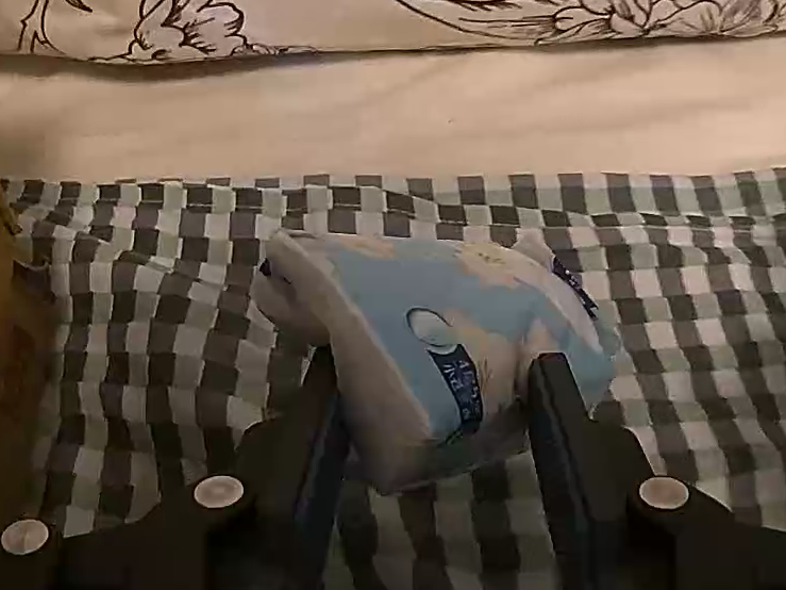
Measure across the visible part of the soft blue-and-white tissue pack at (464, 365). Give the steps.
Real size ≈ 4.7 cm
Edges: (384, 237), (517, 449)
Size in pixels = √((517 − 384)² + (449 − 237)²) = 250 px
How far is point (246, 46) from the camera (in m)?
0.266
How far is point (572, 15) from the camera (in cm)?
27.8
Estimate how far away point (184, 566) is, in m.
0.062
